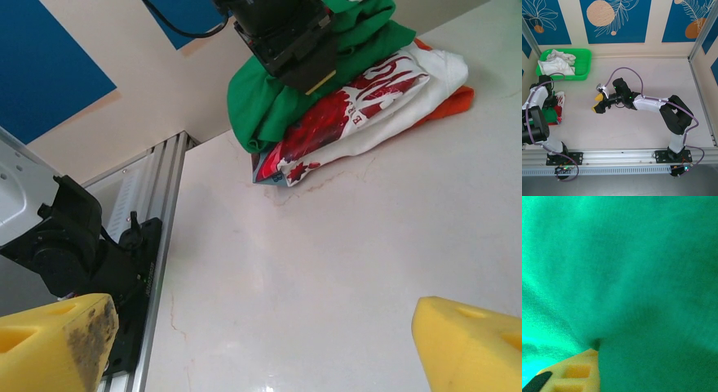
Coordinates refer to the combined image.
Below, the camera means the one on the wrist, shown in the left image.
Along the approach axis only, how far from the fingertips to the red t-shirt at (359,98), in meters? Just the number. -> 0.251
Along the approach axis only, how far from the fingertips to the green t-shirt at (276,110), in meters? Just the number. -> 0.247
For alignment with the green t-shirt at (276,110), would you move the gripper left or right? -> right
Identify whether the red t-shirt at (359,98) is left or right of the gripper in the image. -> right
